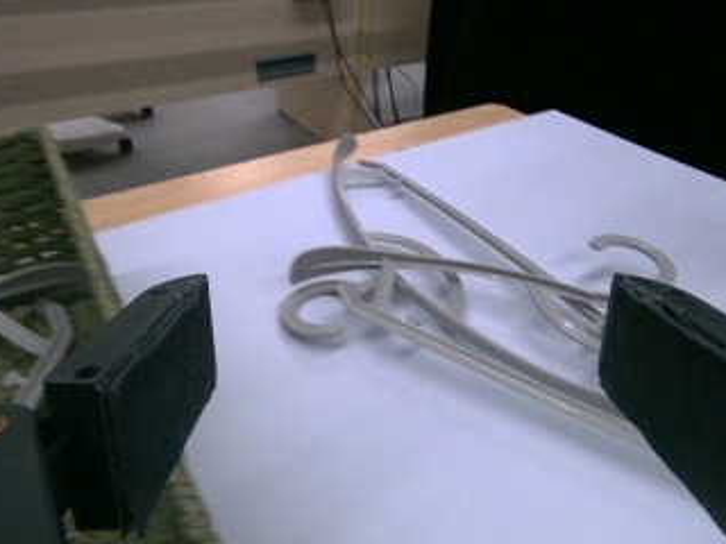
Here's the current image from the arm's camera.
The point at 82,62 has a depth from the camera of 1209 millimetres.
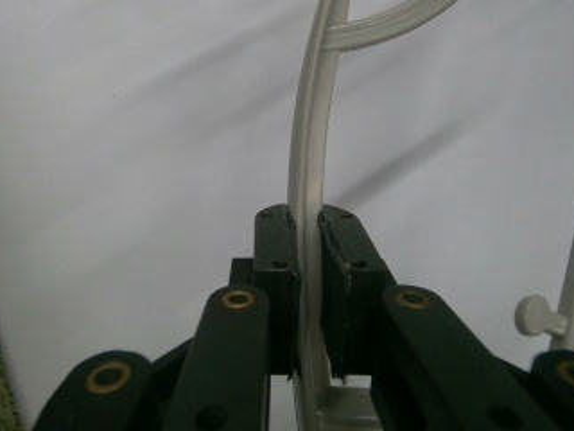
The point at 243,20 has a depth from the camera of 229 millimetres.
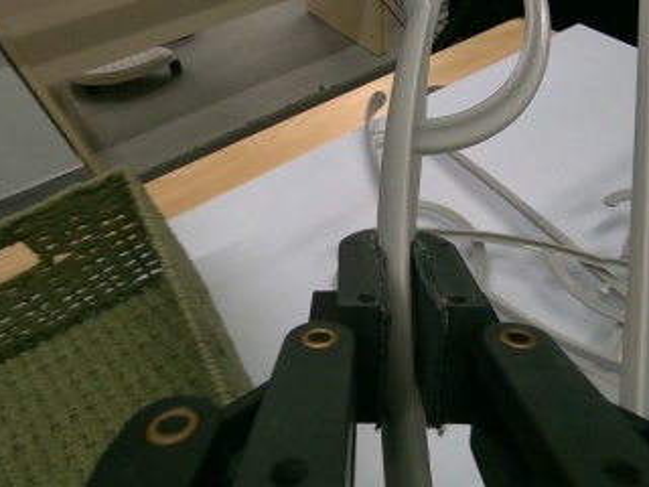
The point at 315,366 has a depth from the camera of 67 millimetres.
